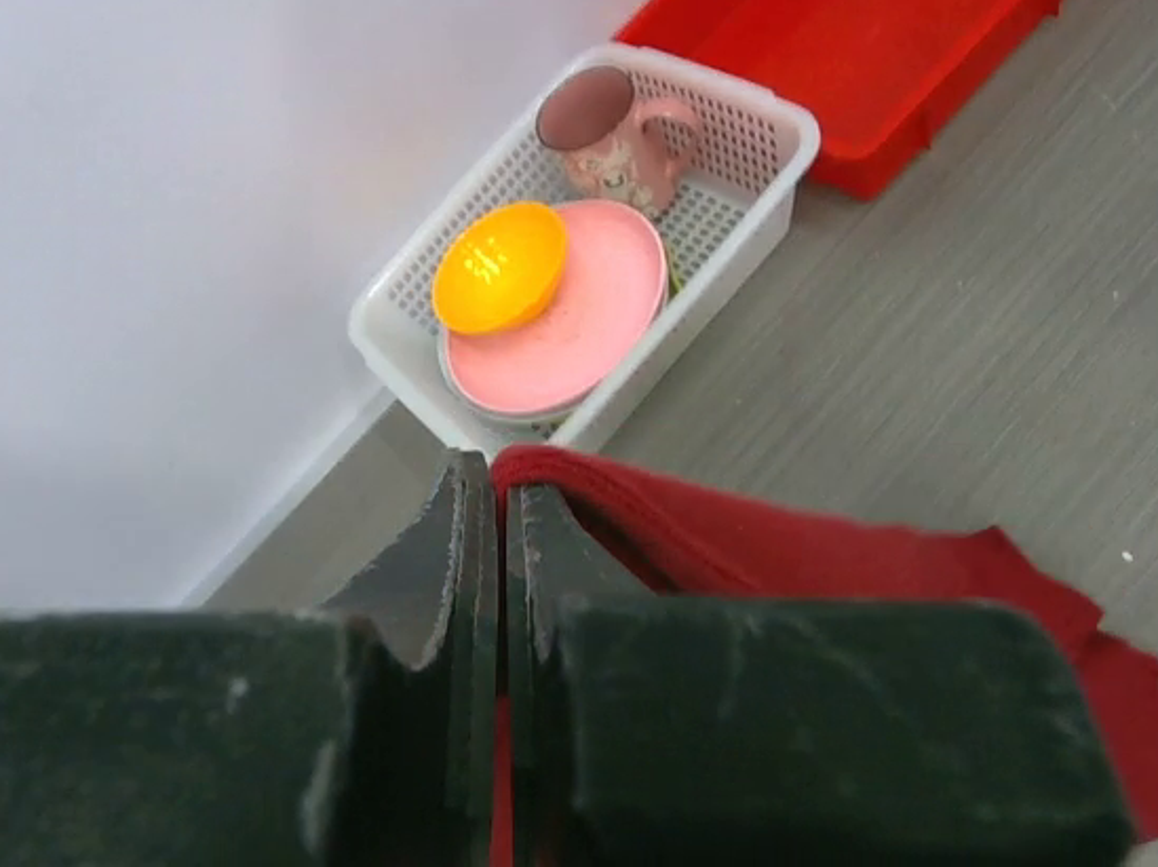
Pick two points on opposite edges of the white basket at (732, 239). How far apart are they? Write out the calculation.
Physical size ≈ 35.2 cm
Edges: (431, 428), (736, 78)
Size in pixels = √((736 − 431)² + (428 − 78)²) = 464 px
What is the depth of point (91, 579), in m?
0.75
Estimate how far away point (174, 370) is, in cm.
69.1
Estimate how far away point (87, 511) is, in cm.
71.4
